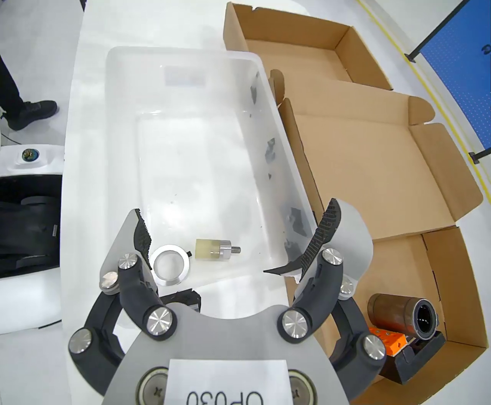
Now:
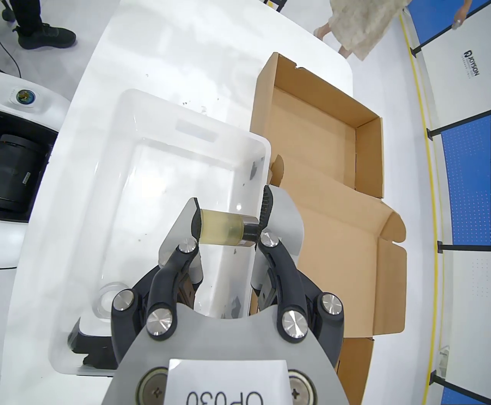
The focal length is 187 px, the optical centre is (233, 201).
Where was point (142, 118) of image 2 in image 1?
[132, 86]
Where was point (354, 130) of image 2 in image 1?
[334, 51]
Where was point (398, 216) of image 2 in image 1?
[417, 98]
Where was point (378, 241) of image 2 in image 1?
[409, 129]
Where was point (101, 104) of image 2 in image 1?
[94, 99]
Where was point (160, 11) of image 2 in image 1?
[117, 17]
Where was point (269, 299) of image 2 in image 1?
on the gripper
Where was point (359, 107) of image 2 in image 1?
[328, 24]
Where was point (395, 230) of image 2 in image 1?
[421, 111]
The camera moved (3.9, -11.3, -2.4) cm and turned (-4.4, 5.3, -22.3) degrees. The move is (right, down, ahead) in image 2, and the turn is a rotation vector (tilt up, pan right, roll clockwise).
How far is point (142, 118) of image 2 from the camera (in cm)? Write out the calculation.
In image 1: (132, 86)
Lens distortion: too large to triangulate
Estimated depth ≈ 25.6 cm
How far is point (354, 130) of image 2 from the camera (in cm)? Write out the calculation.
In image 1: (334, 51)
Lens distortion: too large to triangulate
Estimated depth ≈ 47.9 cm
